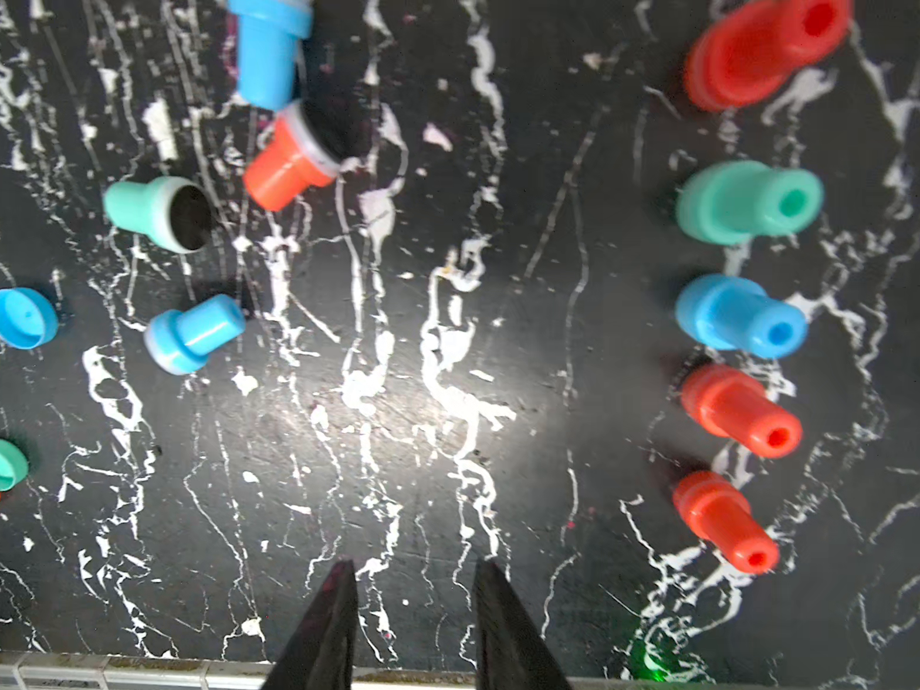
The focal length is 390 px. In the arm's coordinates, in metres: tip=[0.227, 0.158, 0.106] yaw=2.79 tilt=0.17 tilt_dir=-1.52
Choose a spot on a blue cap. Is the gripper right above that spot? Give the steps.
Blue cap: at (21, 314)
Where the gripper would land: (434, 405)
Error right in the image ≈ -0.196 m
Error up in the image ≈ 0.039 m
Image right, in the arm's axes = (cos(yaw), sin(yaw)) = (cos(2.79), sin(2.79)) = (-0.939, 0.344)
Image up, in the arm's axes = (-sin(yaw), cos(yaw)) = (-0.344, -0.939)
Move = error right × image right + error up × image up = -0.196 × (-0.939, 0.344) + 0.039 × (-0.344, -0.939) = (0.171, -0.104) m
Target = tip + move = (0.227, 0.158) + (0.171, -0.104) = (0.398, 0.054) m
Length of the move = √(0.171² + (-0.104)²) = 0.200 m
Lined up (within 0.02 m)? 0.200 ≥ 0.02, so no
